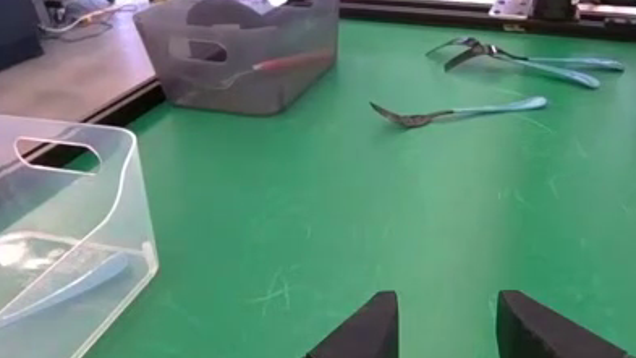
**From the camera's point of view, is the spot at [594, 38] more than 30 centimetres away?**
Yes.

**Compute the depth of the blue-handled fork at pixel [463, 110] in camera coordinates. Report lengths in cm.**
48.5 centimetres.

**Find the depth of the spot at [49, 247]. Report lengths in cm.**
36.0 centimetres.

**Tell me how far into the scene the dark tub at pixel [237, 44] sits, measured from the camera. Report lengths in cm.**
47.5 centimetres.

